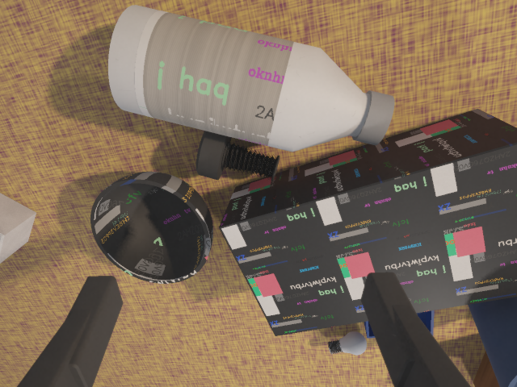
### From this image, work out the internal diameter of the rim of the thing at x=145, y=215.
About 8.6 cm

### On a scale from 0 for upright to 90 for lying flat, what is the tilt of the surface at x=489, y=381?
About 0°

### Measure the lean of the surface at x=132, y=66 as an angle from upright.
About 84°

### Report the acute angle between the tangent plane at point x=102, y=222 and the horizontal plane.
About 84°

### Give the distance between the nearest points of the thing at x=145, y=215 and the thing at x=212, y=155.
About 1.2 cm

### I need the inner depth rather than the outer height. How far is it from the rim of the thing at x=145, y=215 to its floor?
About 4.4 cm

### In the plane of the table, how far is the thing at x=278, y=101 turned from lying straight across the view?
About 13°

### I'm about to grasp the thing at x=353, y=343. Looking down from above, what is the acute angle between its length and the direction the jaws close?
About 27°

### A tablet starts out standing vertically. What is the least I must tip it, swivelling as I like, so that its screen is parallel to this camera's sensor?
About 62°

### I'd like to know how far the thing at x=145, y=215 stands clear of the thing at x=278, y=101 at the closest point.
About 4.1 cm

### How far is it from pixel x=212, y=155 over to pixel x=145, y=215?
About 10.5 cm

